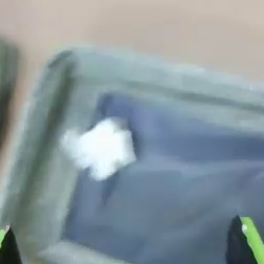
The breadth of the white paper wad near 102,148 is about 5.2 centimeters.
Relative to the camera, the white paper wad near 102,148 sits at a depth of 34.3 centimeters.
